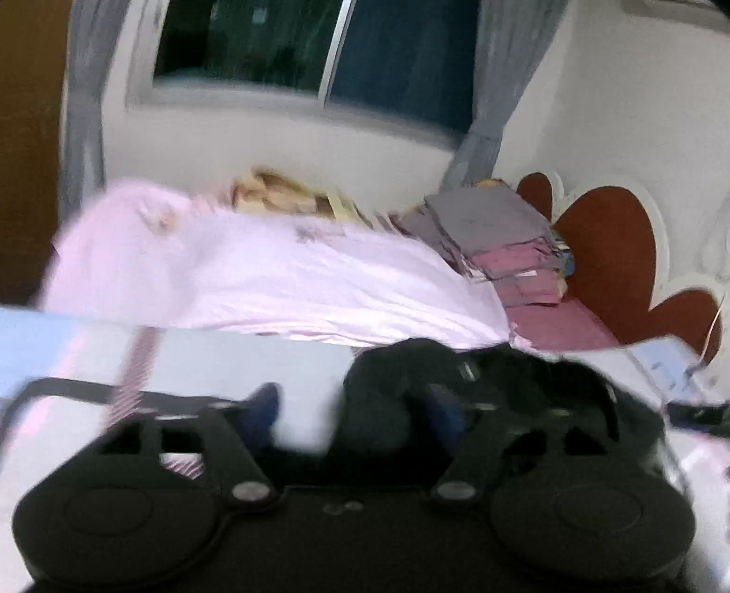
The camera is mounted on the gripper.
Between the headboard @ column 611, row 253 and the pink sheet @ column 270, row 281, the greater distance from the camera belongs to the headboard.
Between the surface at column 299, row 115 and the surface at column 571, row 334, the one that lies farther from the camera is the surface at column 299, row 115.
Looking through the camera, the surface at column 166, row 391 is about 23 cm away.
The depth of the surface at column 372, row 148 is 144 cm.
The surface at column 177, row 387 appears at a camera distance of 24 cm.
